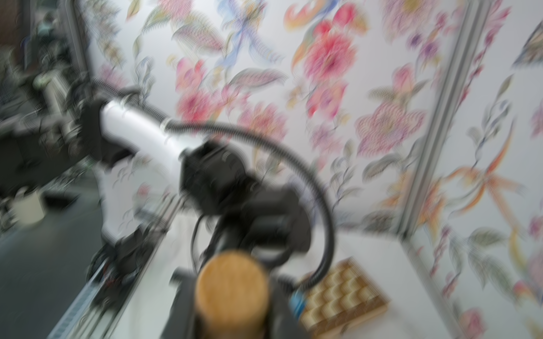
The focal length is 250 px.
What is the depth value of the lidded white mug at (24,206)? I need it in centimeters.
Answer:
65.1
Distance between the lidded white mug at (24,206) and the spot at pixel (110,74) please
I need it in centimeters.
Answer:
44.8
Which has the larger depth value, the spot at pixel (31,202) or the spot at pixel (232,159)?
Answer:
spot at pixel (31,202)
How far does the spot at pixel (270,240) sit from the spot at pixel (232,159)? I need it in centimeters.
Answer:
10.6
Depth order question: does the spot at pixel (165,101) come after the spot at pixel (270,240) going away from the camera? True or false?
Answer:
true
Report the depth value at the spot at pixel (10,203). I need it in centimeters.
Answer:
63.1
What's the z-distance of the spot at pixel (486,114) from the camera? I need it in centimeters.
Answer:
62.3
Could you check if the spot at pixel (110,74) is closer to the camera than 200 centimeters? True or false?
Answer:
true
